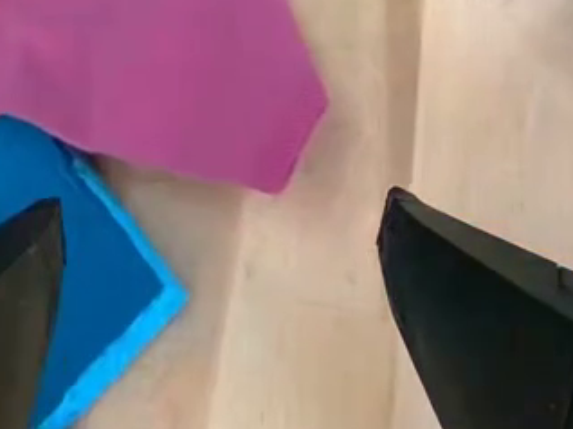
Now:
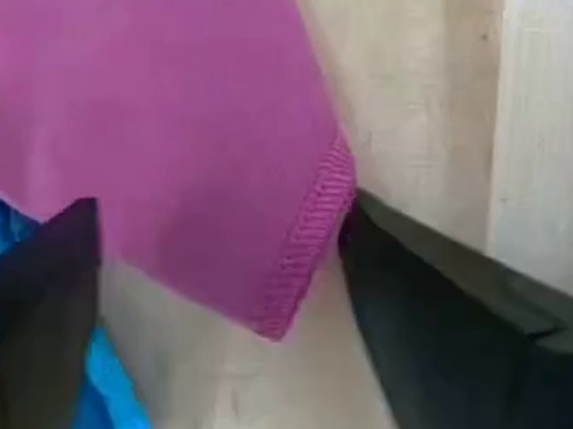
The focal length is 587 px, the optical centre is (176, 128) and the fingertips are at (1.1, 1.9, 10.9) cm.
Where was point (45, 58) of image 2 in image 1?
[97, 47]
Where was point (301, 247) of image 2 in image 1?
[291, 132]
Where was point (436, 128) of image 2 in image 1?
[380, 74]
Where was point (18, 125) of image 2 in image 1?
[74, 91]
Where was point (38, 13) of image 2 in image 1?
[89, 17]
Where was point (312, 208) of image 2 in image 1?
[297, 113]
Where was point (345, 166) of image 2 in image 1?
[318, 97]
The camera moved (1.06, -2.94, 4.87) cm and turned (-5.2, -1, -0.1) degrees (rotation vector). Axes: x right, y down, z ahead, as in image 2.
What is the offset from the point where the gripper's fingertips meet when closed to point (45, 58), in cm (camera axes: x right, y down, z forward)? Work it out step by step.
Same point in image 1: (97, 47)
Lens distortion: small
Corrected for the turn = (97, 47) rotated by (5.2, 1, 0.1) degrees = (106, -8)
Parallax in y = -8 - 58 = -66 px
Pixels from centre = -8 - 128 = -136 px
Depth = (focal length * move down - pixels from centre * move ahead) / parallax = (587 * (-2.94) - (-136) * 4.87) / (-66) = (-1725.78 - (-662.32)) / (-66) = -1063.46 / (-66) = 16.1 cm
Right of the camera = (x - centre x) * depth / focal length = (45 - 176) * 16.1 / 587 = -3.6 cm
Down from the camera = (y - centre y) * depth / focal length = (58 - 128) * 16.1 / 587 = -1.9 cm
Offset = (right, down, depth) - fingertips = (-3.6, -1.9, 16.1) - (1.1, 1.9, 10.9) = (-4.7, -3.8, 5.2) cm
Would closing now pinch that exact spot? no
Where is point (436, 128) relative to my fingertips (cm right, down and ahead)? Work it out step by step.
Same point in image 1: (380, 74)
Lens distortion: small
Corrected for the turn = (380, 74) rotated by (5.2, 1, 0.1) degrees = (394, 20)
Parallax in y = 20 - 128 = -108 px
Pixels from centre = 20 - 128 = -108 px
Depth = (focal length * move down - pixels from centre * move ahead) / parallax = (587 * (-2.94) - (-108) * 4.87) / (-108) = (-1725.78 - (-525.96)) / (-108) = -1199.82 / (-108) = 11.1 cm
Right of the camera = (x - centre x) * depth / focal length = (436 - 176) * 11.1 / 587 = 4.9 cm
Down from the camera = (y - centre y) * depth / focal length = (128 - 128) * 11.1 / 587 = 0.0 cm
Offset = (right, down, depth) - fingertips = (4.9, 0.0, 11.1) - (1.1, 1.9, 10.9) = (3.8, -1.9, 0.2) cm
Would closing now pinch that exact spot? maybe
